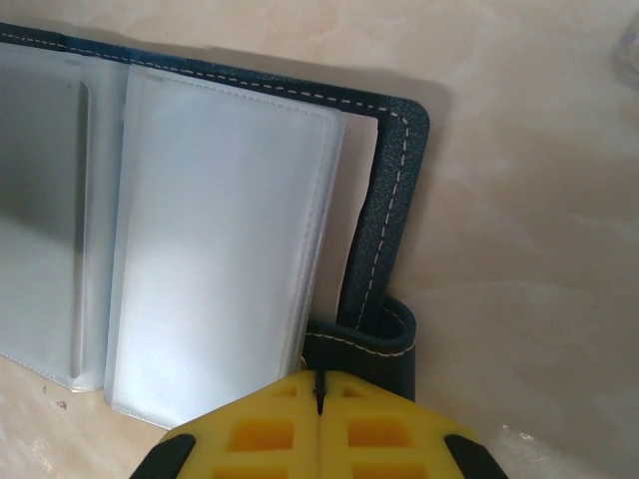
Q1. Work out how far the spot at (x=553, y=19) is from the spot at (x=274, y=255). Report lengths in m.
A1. 0.067 meters

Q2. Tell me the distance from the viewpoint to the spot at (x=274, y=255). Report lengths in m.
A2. 0.083 meters

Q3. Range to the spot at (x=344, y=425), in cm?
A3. 6.8 centimeters

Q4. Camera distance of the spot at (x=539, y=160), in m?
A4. 0.073 meters

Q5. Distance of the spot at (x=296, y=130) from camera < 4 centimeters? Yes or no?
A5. no

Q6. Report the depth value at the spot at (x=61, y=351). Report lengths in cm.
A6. 11.6 centimeters

